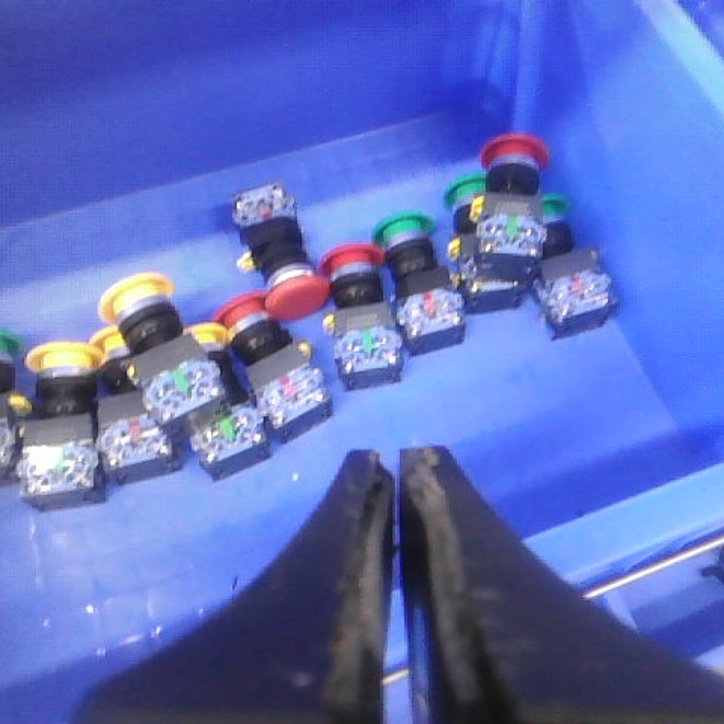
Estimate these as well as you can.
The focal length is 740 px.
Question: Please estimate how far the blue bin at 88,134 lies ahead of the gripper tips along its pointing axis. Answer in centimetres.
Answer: Something like 32.8 centimetres.

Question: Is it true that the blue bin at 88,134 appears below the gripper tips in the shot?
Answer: No.

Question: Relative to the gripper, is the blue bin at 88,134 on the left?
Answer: yes

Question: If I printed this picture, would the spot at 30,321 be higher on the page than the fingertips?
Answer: Yes.

